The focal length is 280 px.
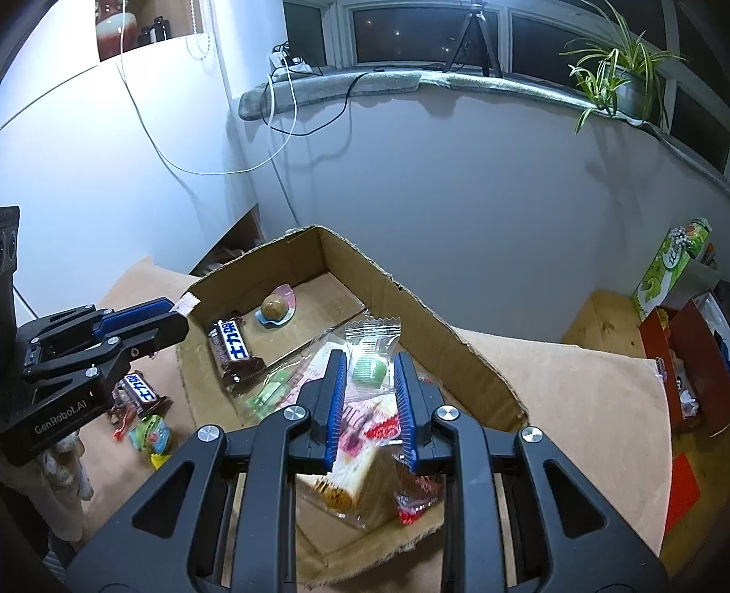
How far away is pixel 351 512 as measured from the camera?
0.405 ft

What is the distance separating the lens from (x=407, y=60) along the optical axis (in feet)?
3.068

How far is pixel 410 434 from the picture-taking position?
74mm

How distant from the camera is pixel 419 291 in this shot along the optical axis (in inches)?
30.46

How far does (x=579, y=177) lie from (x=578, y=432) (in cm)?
49.0

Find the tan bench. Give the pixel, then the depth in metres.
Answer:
[584, 411], 0.173 metres

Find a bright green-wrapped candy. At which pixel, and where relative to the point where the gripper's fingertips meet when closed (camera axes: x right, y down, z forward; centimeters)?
(153,434), offset (-19.2, 9.4, 4.1)

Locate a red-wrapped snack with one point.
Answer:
(418, 495)

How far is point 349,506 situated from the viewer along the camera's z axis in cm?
12.5

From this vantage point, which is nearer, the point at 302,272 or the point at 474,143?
the point at 302,272

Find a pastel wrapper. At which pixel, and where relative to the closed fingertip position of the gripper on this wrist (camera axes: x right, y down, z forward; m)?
(276, 308), offset (-0.088, -0.017, 0.130)

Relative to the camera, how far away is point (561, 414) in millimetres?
178

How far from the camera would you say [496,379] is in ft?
0.501

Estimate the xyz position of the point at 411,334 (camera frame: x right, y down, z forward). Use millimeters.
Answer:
(35, 37, 220)

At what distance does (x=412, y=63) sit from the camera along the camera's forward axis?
93.5 cm

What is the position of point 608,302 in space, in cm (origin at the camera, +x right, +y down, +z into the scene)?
(63.8, 3.8, 53.8)

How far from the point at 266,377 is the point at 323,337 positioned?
0.064m

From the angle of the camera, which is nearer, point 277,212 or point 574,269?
point 574,269

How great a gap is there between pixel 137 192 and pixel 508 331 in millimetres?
1000

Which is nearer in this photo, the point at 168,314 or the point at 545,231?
the point at 168,314

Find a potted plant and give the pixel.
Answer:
[621,82]

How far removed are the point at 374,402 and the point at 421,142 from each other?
0.493 metres

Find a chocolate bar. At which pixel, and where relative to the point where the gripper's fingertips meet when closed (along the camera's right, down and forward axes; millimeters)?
[234, 349], offset (-115, 17, 90)
